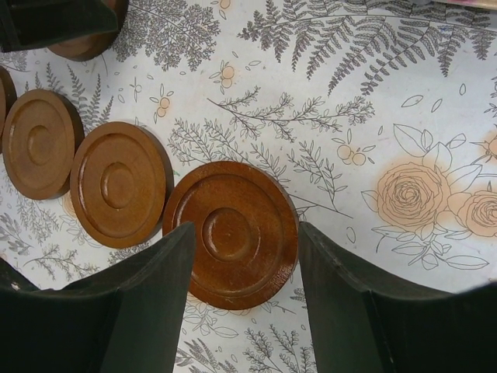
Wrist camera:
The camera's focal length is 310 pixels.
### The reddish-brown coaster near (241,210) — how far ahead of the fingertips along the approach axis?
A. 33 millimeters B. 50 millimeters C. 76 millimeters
B. 50 millimeters

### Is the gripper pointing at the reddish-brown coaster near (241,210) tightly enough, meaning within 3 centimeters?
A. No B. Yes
A. No

